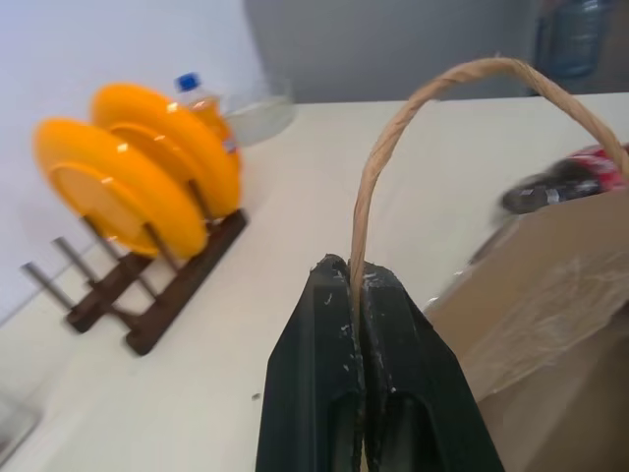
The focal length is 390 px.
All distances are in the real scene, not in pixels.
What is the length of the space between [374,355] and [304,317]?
1.5cm

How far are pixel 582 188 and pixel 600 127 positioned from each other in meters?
0.288

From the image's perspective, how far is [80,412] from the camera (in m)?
0.334

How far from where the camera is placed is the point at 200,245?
39.0cm

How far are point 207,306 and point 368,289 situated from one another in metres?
0.342

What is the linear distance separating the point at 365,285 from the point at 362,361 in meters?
0.015

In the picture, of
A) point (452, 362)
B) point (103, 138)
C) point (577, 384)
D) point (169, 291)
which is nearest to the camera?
point (452, 362)

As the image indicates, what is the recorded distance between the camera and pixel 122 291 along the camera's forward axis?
43.1 centimetres

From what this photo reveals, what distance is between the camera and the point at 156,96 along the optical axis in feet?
1.157

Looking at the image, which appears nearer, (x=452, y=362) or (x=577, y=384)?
(x=452, y=362)

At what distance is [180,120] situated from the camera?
0.356 m

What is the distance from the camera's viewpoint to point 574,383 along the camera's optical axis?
23.1cm

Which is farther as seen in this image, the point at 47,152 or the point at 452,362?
the point at 47,152

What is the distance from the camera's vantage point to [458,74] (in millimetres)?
76

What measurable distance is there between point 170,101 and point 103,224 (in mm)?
150

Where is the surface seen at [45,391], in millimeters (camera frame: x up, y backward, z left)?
(-142, -358, 251)

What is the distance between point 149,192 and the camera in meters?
0.325

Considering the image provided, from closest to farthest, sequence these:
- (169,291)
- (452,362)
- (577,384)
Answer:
(452,362) → (577,384) → (169,291)

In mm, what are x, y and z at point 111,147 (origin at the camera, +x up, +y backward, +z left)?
(75, -309, 162)

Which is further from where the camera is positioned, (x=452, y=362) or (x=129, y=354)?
(x=129, y=354)

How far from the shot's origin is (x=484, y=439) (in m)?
0.055

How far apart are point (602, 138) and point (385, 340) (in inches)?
2.48

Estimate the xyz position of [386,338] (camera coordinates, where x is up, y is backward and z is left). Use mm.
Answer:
(-17, -65, -12)
